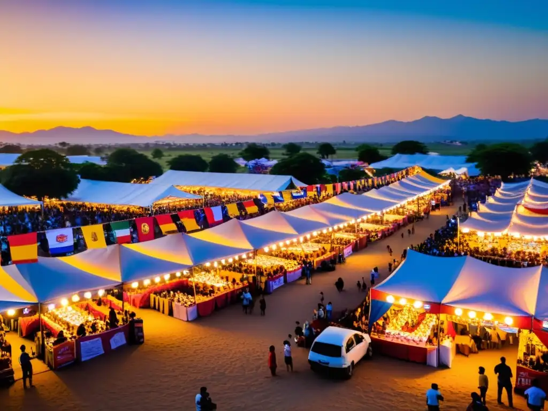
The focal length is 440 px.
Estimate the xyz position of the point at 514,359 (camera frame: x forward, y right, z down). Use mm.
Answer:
(10383, 5628, 3620)

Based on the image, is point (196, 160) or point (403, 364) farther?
point (196, 160)

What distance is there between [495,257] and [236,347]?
38.4ft

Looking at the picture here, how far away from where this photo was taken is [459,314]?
388 inches

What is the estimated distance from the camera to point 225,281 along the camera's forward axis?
15367 millimetres

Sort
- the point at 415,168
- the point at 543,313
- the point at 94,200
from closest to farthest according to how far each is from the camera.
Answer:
the point at 543,313, the point at 94,200, the point at 415,168

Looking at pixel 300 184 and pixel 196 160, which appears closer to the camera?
pixel 300 184

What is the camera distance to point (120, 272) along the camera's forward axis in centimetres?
1259

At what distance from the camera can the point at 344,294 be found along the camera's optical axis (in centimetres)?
1545

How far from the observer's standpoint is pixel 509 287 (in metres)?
10.2

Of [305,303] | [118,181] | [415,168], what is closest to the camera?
[305,303]

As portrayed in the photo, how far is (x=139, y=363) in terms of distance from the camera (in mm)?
10672

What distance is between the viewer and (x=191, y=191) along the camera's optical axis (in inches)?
1699

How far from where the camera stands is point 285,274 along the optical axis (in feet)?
55.5

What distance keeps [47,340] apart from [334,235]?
48.8 feet

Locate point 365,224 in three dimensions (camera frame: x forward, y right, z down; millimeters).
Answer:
(26125, 5415, 1121)

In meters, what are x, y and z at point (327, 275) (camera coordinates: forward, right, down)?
(17.92, 2.16, 2.85)

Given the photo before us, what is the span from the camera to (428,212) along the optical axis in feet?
107

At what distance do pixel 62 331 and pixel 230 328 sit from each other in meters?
4.38

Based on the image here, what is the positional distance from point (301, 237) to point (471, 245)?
8254 millimetres

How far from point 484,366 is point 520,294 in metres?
1.86

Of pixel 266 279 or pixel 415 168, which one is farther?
pixel 415 168

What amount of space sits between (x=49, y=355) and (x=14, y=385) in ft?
3.13
